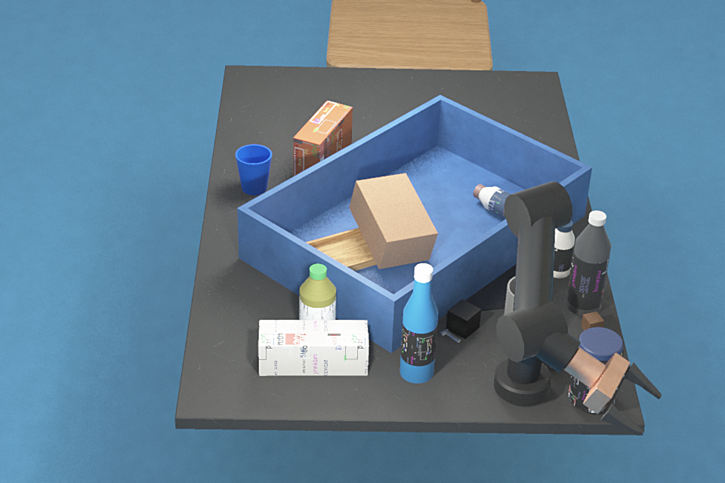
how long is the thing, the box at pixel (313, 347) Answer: 0.19 meters
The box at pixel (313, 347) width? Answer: 0.10 meters
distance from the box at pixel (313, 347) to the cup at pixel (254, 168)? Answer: 0.56 meters
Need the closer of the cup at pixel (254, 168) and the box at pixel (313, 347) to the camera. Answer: the box
